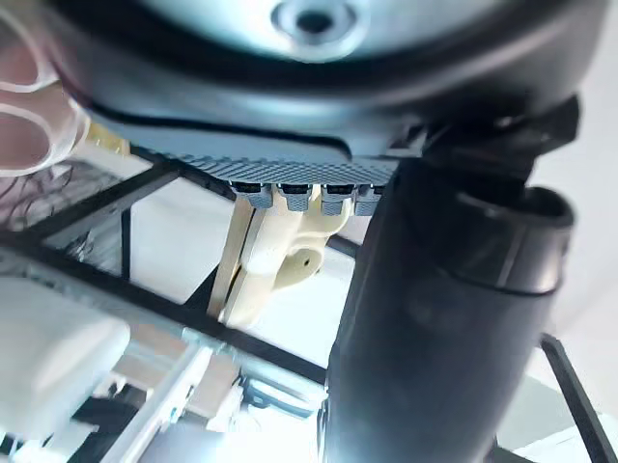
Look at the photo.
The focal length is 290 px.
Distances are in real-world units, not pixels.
<question>Between the spot at pixel [454, 116] and the spot at pixel [311, 72], how far is it? Roughly is fine.</question>
<answer>2 cm</answer>
<question>Guess how far the spot at pixel [311, 72] is from the lens. Roughly is fine.</question>
<answer>4 cm</answer>
<question>Give me the depth of the spot at pixel [175, 92]. Roughly is fine.</question>
<answer>5 cm</answer>
<question>Distance between the spot at pixel [514, 71] and the spot at pixel [175, 92] please
Roughly is fine.</question>
<answer>5 cm</answer>
